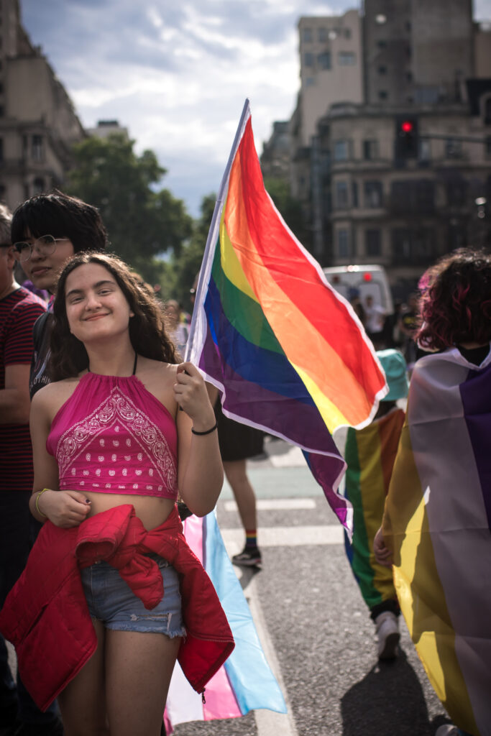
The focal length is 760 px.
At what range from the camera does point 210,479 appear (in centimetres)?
232

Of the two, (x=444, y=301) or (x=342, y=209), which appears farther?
(x=342, y=209)

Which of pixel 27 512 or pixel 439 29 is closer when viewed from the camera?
pixel 27 512

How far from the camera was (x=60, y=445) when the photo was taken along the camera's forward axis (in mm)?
2352

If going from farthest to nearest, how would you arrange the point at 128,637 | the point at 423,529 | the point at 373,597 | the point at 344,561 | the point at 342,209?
1. the point at 342,209
2. the point at 344,561
3. the point at 373,597
4. the point at 423,529
5. the point at 128,637

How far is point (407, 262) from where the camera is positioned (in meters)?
55.4

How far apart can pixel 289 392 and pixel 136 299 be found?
63 cm

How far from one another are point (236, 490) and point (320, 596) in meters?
1.01

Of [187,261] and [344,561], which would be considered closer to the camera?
[344,561]

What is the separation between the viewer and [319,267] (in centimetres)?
302

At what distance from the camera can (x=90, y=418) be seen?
2.34 m

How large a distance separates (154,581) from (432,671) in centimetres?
135

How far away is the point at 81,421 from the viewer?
234cm

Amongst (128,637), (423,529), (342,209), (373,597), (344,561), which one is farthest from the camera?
(342,209)

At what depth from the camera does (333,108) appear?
187ft

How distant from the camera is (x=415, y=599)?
3076mm

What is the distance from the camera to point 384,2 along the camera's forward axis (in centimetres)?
6519

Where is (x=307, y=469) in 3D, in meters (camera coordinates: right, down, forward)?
(0.76, 1.25, 9.30)

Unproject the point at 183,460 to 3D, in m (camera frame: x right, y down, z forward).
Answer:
(-0.20, 0.29, 2.39)

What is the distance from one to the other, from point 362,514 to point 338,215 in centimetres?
5356

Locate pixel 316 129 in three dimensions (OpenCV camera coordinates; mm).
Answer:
(6197, -20813, 65812)

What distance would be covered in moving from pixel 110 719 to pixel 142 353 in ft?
3.80

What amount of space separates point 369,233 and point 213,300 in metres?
55.0
